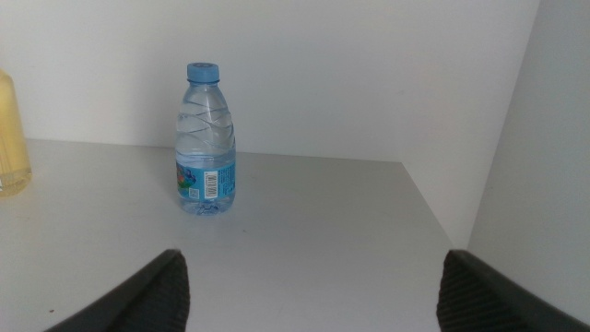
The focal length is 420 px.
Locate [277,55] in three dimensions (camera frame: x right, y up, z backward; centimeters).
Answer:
(-2.5, 15.9, -60.7)

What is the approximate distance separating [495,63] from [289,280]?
44.9cm

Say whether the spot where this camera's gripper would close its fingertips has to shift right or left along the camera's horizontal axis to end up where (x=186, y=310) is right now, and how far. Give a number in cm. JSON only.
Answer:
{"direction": "left", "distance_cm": 3.7}

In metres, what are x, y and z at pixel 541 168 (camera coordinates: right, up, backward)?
(0.327, -0.004, -0.556)

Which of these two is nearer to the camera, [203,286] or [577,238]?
[203,286]

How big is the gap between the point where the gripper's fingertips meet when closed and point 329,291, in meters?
0.28

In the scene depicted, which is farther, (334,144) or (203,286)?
(334,144)

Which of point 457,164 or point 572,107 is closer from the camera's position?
point 572,107

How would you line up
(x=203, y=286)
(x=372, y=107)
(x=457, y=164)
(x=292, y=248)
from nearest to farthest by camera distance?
(x=203, y=286), (x=292, y=248), (x=372, y=107), (x=457, y=164)

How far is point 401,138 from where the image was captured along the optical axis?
66.7cm

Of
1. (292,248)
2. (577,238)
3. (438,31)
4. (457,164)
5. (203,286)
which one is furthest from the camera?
(457,164)

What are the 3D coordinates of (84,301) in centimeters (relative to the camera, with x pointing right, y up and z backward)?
(-17.6, -11.3, -34.9)

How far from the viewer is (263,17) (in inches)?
22.94

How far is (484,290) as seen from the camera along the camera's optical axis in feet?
0.31

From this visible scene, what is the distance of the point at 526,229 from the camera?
58.2cm

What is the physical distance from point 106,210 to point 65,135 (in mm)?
252

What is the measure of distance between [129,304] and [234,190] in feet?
1.42

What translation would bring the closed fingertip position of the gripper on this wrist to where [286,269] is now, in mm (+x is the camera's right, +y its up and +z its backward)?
(-15, -71, -293)

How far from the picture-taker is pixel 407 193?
0.59 meters

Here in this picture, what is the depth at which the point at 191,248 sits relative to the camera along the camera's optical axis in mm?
429

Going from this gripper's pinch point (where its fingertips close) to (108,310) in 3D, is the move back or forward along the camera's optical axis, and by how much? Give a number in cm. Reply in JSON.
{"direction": "back", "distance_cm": 3.6}

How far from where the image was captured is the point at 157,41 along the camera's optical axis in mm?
597

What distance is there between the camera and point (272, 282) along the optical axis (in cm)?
39.2

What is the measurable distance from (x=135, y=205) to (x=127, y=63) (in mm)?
234

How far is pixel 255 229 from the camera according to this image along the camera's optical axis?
1.552ft

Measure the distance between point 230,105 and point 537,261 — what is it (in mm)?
484

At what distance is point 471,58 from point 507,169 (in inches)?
6.91
